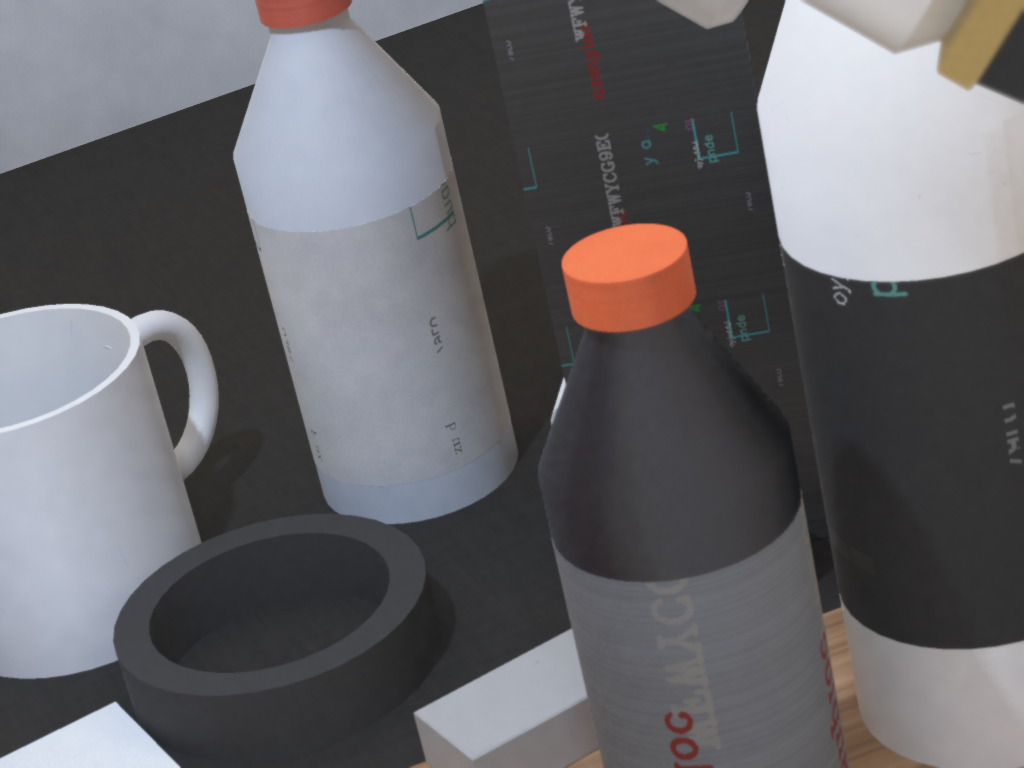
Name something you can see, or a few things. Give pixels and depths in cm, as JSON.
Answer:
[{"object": "mug", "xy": [89, 476], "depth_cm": 85.6}]

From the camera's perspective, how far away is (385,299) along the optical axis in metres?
0.883

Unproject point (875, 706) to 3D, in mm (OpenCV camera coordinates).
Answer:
(100, 89, 759)

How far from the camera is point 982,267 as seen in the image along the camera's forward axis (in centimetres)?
67.4

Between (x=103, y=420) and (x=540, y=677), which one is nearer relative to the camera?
(x=540, y=677)

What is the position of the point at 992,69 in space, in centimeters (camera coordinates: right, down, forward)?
(7.0, -4.6, 40.1)

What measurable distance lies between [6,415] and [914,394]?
0.359m

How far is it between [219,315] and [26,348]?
0.180 meters

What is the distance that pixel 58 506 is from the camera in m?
0.854

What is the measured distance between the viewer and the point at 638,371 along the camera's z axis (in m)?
0.650

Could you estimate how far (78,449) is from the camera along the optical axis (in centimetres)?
85.1

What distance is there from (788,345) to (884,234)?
0.527 feet

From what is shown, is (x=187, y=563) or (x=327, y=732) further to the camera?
(x=187, y=563)

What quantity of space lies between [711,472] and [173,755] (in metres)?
0.249

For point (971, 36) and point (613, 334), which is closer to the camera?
point (971, 36)

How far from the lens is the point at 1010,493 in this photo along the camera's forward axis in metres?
0.704

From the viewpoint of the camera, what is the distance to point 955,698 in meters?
0.736

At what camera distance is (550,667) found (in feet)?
2.612
